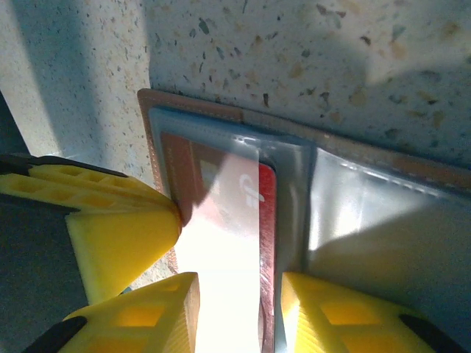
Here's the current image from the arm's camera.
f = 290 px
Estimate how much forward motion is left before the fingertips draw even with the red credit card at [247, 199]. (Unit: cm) The red credit card at [247, 199]: 0.9 cm.
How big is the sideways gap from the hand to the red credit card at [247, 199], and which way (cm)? Maybe 0.2 cm to the right.
